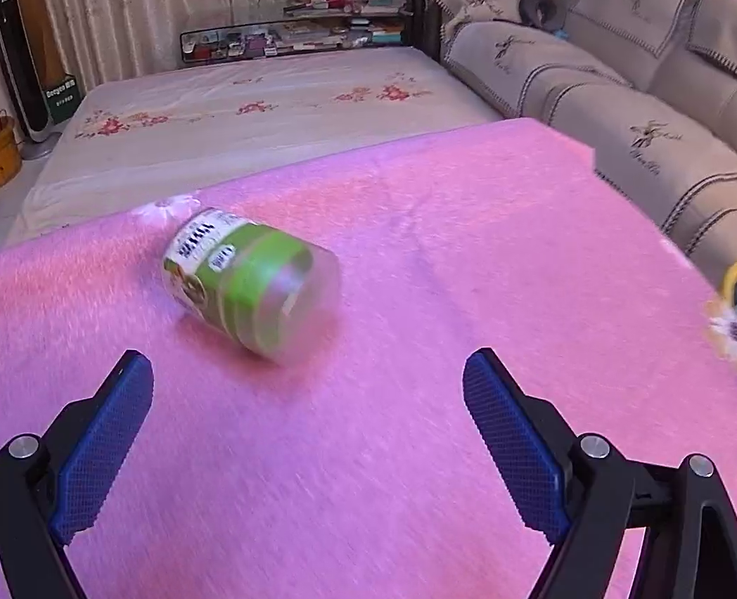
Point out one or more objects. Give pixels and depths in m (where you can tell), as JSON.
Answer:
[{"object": "floral mattress", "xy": [251, 119], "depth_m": 1.423}, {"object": "clear plastic jar", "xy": [247, 284]}, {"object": "pink flowered tablecloth", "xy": [307, 484], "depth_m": 0.158}]

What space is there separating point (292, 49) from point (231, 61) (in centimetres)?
32.1

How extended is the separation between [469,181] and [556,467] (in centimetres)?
23.0

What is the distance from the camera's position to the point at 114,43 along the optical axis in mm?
1826

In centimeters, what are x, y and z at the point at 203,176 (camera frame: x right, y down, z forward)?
(-48.5, -36.0, 117.9)

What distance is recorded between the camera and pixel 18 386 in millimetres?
162

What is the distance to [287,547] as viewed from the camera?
0.463 ft

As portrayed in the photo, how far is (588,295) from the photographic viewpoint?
0.232m

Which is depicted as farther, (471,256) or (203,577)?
(471,256)

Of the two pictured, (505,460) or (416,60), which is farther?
(416,60)

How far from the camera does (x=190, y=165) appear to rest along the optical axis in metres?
1.222

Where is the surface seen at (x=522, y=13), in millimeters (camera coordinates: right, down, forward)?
(774, -1279, 1603)

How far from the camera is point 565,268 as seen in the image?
24.3cm

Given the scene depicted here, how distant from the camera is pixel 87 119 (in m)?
1.458

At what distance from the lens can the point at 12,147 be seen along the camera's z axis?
139.9 cm

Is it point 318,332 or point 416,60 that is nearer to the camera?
point 318,332

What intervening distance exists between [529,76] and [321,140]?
0.773 metres

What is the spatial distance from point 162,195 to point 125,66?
154.9 cm
